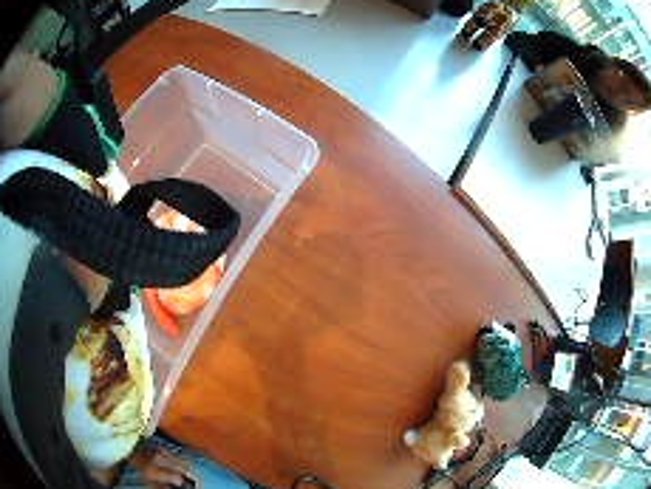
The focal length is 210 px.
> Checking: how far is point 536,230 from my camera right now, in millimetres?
331 mm
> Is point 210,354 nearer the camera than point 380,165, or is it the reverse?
point 210,354
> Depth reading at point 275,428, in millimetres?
252 mm
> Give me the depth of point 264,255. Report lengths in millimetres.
284 mm
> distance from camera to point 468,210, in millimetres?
327 mm
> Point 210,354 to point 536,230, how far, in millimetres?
651 mm
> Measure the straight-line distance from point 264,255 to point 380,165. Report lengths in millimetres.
223 mm
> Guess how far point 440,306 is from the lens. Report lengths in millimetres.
302 mm
